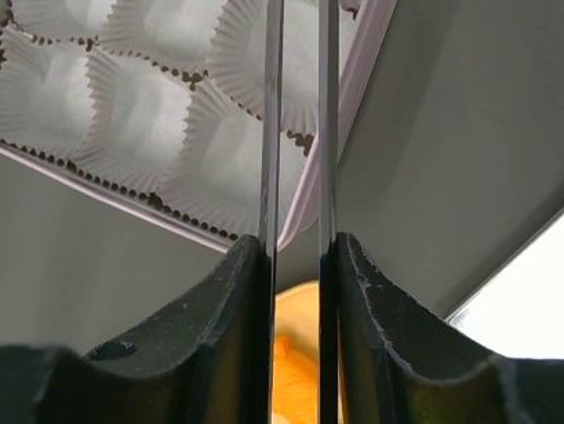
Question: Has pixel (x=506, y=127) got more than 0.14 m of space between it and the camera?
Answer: Yep.

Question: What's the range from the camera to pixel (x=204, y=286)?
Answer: 0.107 m.

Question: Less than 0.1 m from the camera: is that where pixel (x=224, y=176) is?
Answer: Nope.

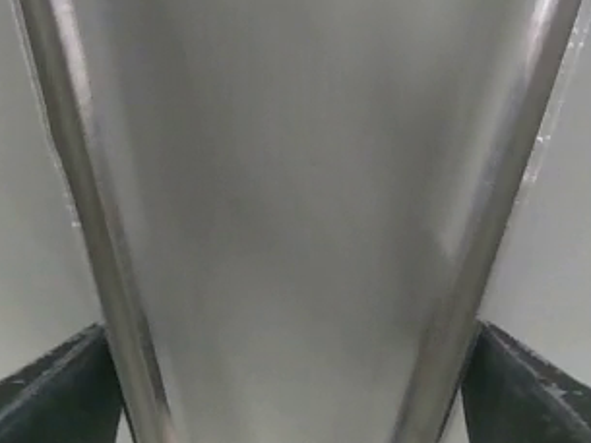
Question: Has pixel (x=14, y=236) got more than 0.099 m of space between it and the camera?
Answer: Yep.

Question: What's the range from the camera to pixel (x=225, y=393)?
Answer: 0.155 m.

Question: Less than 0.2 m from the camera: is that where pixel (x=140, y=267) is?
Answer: Yep.

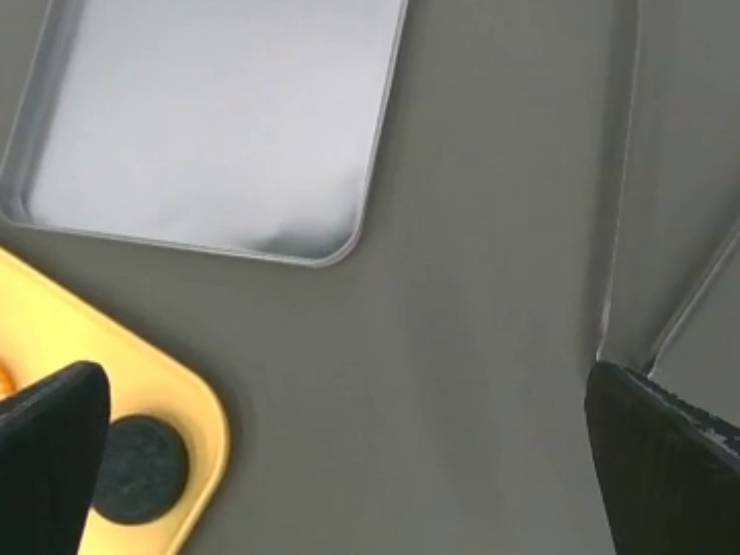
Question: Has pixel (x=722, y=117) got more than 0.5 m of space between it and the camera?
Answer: Nope.

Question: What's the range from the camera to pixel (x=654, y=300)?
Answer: 0.325 m.

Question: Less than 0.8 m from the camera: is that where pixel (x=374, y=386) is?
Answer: Yep.

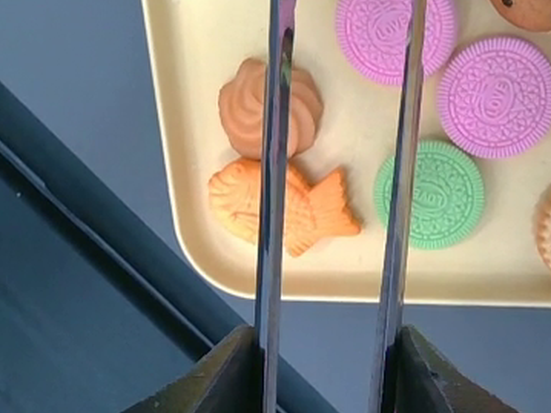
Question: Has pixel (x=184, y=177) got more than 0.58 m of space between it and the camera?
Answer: Nope.

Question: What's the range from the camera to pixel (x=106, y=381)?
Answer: 0.314 m.

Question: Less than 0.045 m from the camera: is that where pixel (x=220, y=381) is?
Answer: Nope.

